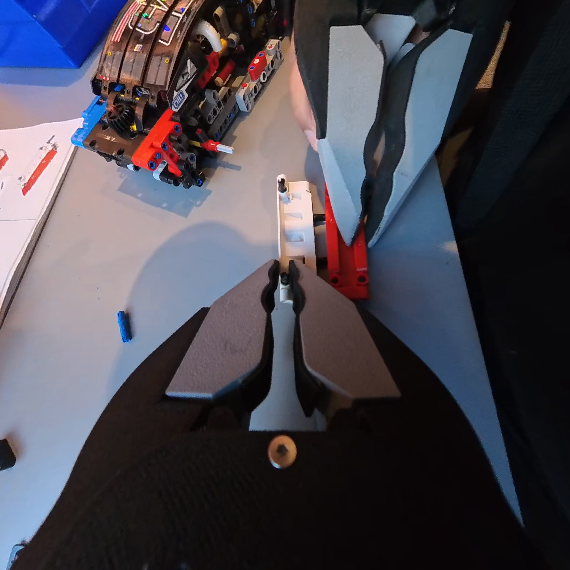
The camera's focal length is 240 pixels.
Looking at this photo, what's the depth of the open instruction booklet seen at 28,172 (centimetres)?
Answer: 26.4 cm or so.
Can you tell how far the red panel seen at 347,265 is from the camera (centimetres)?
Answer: About 15.4 cm.
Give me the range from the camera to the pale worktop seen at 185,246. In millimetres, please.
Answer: I'd estimate 192 mm.
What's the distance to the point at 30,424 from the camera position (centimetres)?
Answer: Depth: 17.4 cm.
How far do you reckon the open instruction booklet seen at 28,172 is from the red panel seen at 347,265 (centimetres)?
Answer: Just about 36.0 cm.
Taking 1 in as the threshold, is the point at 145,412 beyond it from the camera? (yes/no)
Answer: Yes.
